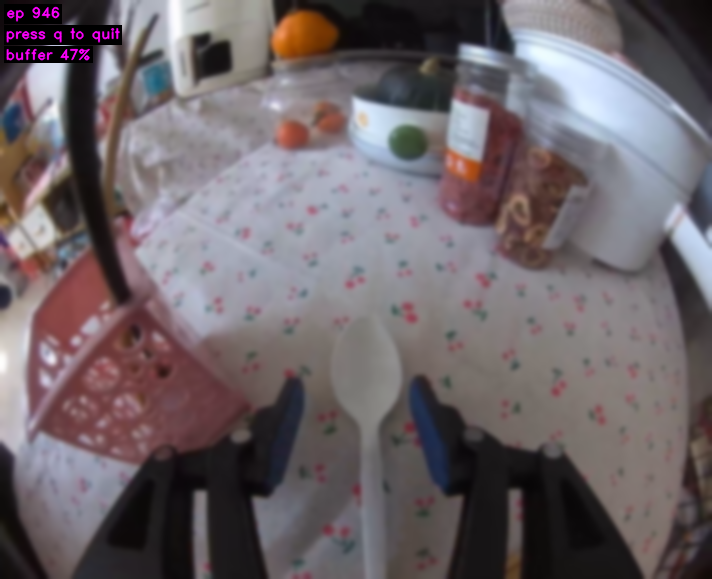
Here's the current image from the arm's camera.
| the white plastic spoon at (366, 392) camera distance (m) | 0.136 |
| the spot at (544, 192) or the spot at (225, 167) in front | spot at (544, 192) |
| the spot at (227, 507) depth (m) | 0.048 |
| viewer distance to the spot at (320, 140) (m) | 0.309 |
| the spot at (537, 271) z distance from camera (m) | 0.181 |
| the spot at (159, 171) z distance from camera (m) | 0.439 |
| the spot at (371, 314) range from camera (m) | 0.167 |
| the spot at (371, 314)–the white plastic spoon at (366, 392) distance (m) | 0.050 |
